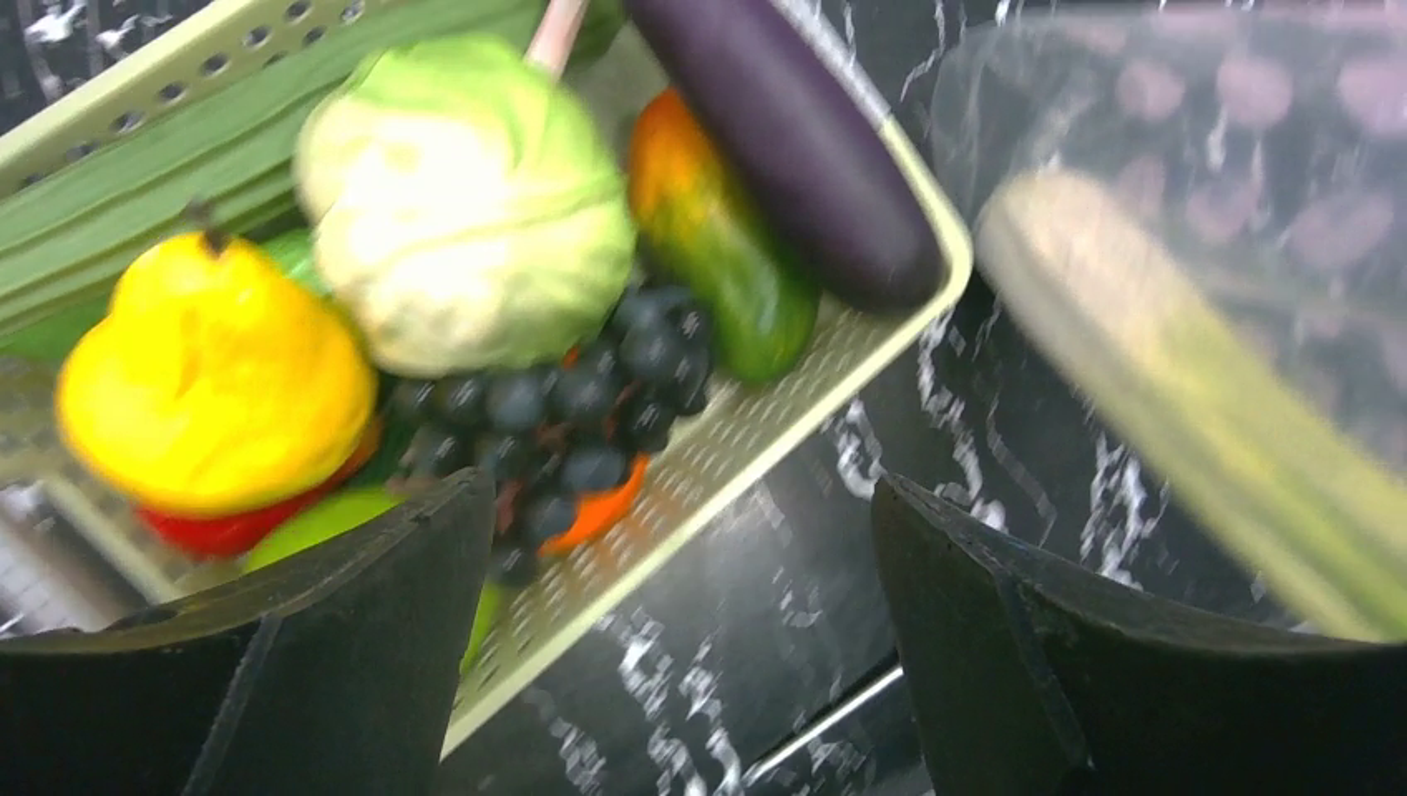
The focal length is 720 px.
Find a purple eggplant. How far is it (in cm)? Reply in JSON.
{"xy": [778, 115], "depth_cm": 22.1}
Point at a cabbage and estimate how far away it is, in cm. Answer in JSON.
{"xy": [462, 183], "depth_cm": 17.8}
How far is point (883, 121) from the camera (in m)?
0.247
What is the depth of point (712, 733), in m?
0.325
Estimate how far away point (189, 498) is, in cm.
19.0
